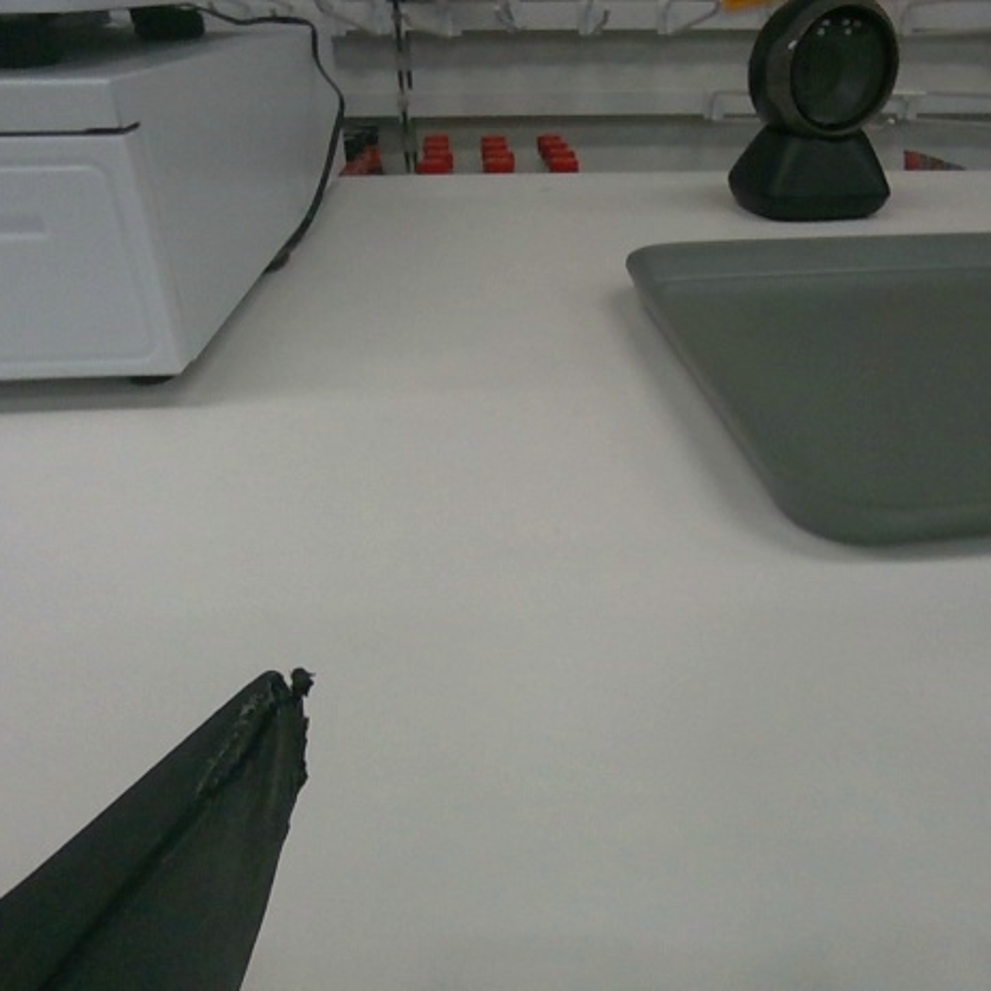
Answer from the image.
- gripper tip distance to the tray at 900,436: 9.5 inches.
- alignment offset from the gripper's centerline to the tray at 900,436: Right by 4.4 inches; down by 2.8 inches.
